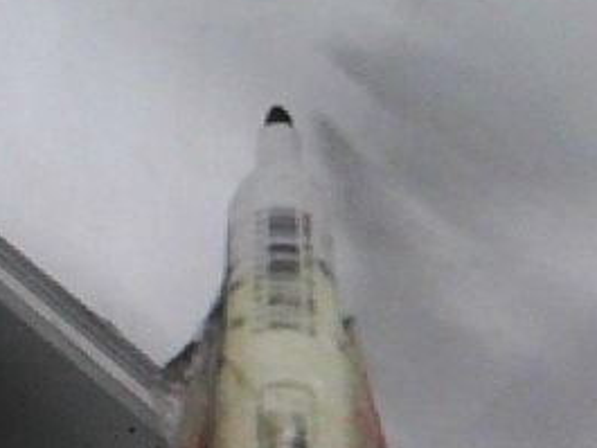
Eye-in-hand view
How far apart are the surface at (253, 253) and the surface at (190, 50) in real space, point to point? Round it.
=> 8cm
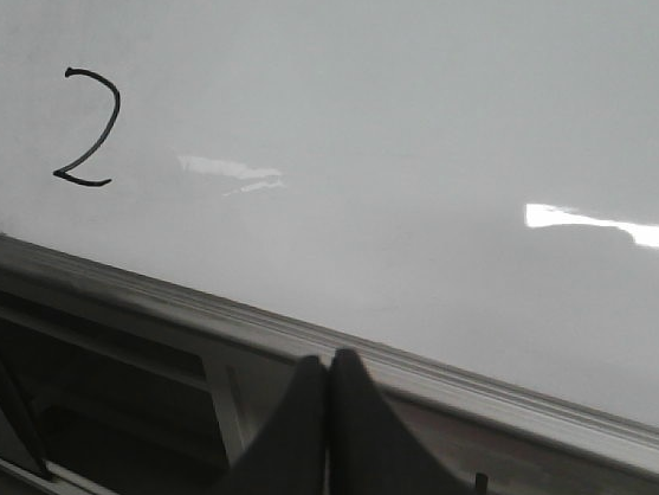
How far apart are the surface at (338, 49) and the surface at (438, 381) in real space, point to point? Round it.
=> 16cm
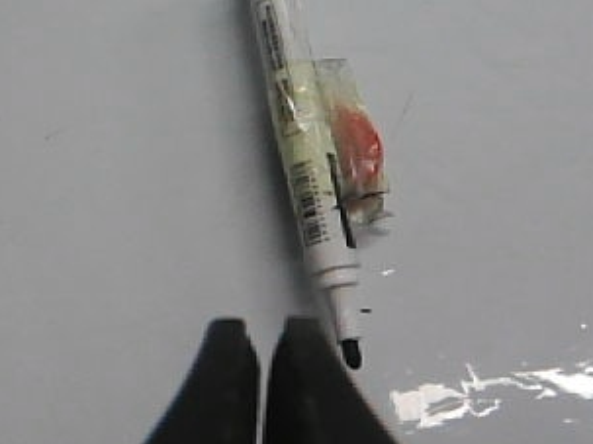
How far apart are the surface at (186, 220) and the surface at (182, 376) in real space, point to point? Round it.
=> 5cm
